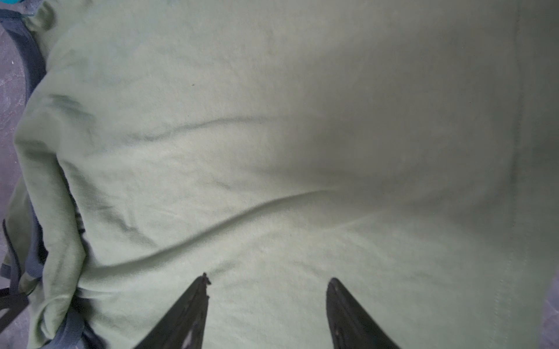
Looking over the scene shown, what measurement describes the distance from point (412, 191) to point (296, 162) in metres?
0.08

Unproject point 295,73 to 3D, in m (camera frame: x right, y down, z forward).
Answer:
(0.019, -0.072, 0.149)

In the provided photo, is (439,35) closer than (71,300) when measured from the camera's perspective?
Yes

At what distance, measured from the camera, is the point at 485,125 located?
0.12 meters

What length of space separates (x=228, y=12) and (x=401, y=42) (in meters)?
0.13

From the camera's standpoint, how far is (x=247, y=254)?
17.3 centimetres

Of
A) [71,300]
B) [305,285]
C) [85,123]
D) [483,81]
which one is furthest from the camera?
[71,300]

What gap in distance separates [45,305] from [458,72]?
447 millimetres

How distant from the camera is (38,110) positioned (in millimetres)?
248

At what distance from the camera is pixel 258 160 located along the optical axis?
0.16 meters

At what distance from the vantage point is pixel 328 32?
0.14m

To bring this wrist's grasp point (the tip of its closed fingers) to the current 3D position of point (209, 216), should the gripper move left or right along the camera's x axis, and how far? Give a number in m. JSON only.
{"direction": "left", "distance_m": 0.057}

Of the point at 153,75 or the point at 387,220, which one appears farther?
the point at 153,75

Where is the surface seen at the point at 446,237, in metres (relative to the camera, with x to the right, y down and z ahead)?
(0.117, 0.039, 0.129)

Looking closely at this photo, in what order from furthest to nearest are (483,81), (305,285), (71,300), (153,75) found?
(71,300) > (153,75) > (305,285) > (483,81)

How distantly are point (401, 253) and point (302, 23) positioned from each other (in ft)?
0.56

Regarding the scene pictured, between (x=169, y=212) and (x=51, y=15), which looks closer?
(x=169, y=212)

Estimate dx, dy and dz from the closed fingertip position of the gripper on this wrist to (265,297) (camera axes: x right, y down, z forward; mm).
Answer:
(-5, 50, 77)

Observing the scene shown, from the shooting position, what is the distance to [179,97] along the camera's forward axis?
18.1 cm

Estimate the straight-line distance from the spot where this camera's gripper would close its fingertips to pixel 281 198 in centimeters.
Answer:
7.3

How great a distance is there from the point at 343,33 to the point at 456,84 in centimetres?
7.8

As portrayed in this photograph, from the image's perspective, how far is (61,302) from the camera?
23.7 centimetres

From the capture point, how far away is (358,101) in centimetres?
13.8

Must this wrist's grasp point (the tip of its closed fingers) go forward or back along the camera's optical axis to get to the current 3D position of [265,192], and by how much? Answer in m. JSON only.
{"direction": "forward", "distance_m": 0.068}

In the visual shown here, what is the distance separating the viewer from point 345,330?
7.2 centimetres

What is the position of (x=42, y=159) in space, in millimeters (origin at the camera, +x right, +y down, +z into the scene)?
(-289, -18, 248)

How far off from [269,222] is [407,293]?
0.11 m
